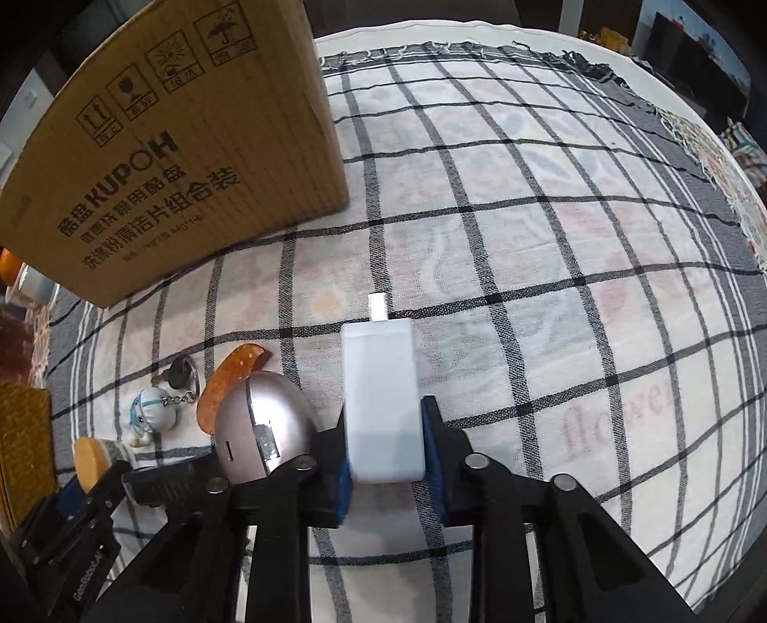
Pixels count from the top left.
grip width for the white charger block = 2.3 cm
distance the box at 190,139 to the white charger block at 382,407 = 13.0 cm
